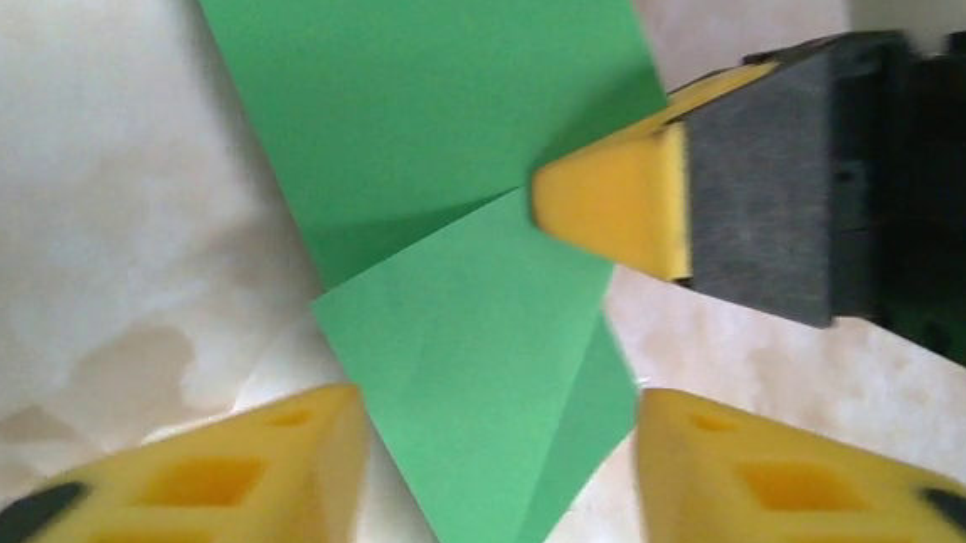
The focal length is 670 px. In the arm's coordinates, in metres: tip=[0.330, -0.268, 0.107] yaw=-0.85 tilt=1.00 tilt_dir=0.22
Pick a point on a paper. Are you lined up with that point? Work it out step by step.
Paper: pixel (404, 39)
Where the gripper would land if lowered straight down: (272, 426)
Gap right in the image ≈ 0.004 m
Gap up in the image ≈ 0.087 m
Image right, in the arm's axes = (cos(yaw), sin(yaw)) = (cos(-0.85), sin(-0.85)) = (0.660, -0.751)
Image up, in the arm's axes = (-sin(yaw), cos(yaw)) = (0.751, 0.660)
Move = gap right × image right + gap up × image up = 0.004 × (0.660, -0.751) + 0.087 × (0.751, 0.660) = (0.068, 0.054) m
Goal = tip + move = (0.330, -0.268) + (0.068, 0.054) = (0.398, -0.214) m
Distance to move = √(0.068² + 0.054²) = 0.087 m
Lined up (within 0.02 m)? 0.087 ≥ 0.02, so no
